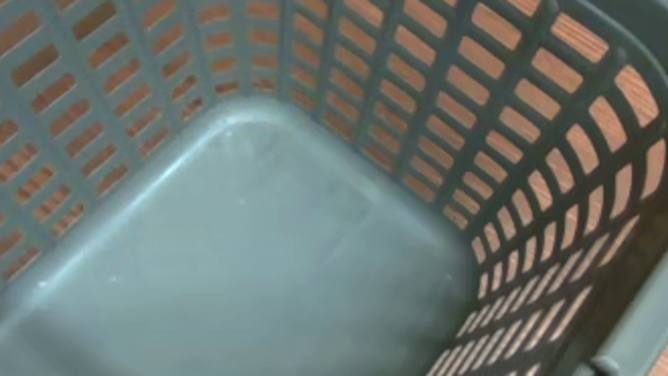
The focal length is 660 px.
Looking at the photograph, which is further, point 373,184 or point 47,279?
point 373,184

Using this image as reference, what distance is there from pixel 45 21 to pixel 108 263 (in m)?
0.174

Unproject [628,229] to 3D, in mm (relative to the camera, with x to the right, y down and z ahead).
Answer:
(118, 16, 251)

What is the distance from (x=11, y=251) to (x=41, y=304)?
0.045m

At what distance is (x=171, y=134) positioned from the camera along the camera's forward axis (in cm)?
46.3

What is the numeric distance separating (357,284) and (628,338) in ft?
0.928

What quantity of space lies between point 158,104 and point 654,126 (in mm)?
303

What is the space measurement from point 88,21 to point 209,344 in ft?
0.665

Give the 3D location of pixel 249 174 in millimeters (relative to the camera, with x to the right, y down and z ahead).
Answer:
(-57, -8, 473)

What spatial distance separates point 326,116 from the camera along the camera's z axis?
0.470 m

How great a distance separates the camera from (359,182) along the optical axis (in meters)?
0.474

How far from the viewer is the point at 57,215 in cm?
41.6

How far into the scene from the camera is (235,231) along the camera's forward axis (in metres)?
0.457

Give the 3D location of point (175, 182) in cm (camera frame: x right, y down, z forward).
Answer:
(-10.7, -0.2, 46.7)

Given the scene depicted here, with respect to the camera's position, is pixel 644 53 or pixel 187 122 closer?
pixel 644 53

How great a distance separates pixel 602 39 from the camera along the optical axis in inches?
9.69

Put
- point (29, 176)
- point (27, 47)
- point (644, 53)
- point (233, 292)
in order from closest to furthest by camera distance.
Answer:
point (644, 53)
point (27, 47)
point (29, 176)
point (233, 292)

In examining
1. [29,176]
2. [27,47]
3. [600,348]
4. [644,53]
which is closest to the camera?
[600,348]

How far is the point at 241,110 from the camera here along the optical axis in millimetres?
486

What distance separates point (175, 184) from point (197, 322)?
97mm

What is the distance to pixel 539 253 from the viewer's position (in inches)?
13.56

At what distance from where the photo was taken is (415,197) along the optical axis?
458mm

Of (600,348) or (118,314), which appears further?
(118,314)
